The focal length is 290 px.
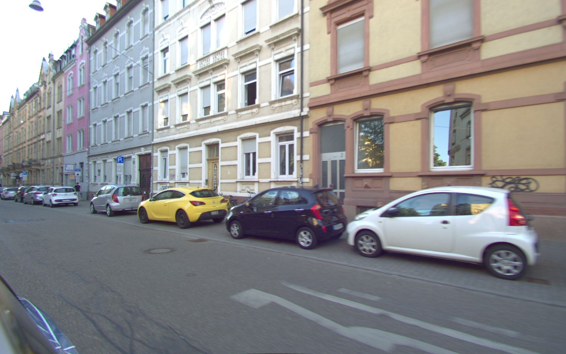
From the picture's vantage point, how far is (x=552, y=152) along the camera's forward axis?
746 cm

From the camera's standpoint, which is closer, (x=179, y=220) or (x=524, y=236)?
(x=524, y=236)

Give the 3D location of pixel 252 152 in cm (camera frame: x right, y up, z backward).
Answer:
(-134, 116, -1496)

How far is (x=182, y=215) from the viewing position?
10.4 meters

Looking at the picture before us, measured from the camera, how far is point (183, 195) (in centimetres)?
1068

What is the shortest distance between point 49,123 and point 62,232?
40872 mm

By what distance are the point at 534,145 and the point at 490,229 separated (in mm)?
4513

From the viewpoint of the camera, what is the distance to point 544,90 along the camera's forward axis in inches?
298

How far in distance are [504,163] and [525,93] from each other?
6.12ft

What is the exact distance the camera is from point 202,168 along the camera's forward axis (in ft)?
56.4

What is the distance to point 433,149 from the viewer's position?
31.1ft

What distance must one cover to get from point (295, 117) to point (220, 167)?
5535 mm

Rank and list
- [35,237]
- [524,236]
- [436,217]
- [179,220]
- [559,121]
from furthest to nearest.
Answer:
[179,220]
[35,237]
[559,121]
[436,217]
[524,236]

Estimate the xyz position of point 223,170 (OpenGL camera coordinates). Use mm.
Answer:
(-2966, 283, -15935)

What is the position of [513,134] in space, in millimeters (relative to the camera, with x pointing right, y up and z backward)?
(6365, 1088, -7983)

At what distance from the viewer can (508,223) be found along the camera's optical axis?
4704 mm

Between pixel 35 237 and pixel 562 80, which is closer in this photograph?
pixel 562 80

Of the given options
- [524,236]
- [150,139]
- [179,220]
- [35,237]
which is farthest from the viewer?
[150,139]

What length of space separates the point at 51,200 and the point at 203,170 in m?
13.0

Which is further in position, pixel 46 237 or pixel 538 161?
pixel 46 237

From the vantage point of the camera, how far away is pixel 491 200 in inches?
227

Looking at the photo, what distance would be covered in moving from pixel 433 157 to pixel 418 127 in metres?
1.05

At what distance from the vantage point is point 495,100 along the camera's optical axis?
8.19m
